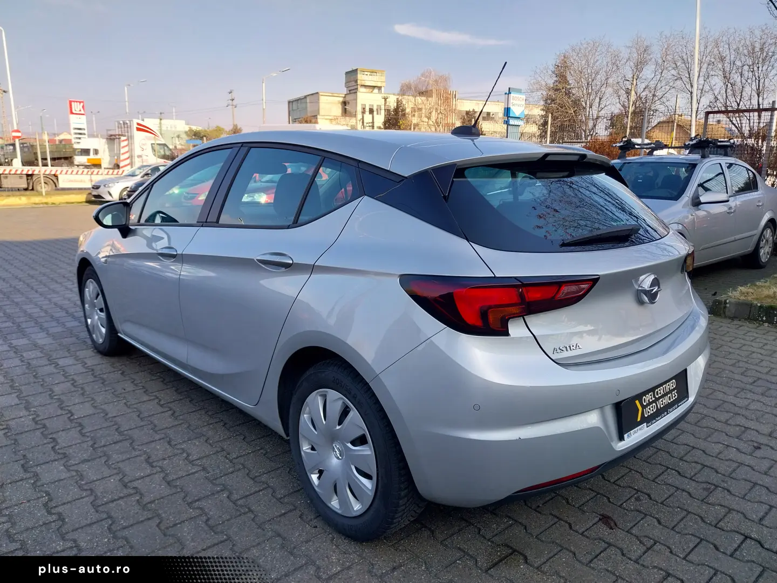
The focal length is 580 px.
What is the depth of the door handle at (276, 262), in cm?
214.5
